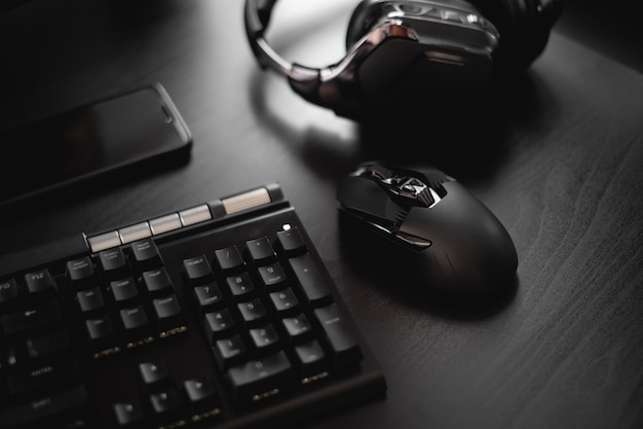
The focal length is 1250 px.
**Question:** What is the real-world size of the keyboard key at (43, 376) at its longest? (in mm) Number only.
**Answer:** 39

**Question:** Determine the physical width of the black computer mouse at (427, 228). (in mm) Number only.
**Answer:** 66

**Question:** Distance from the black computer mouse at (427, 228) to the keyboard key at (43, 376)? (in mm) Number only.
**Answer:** 237

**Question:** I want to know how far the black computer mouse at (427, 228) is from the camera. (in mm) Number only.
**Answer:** 740

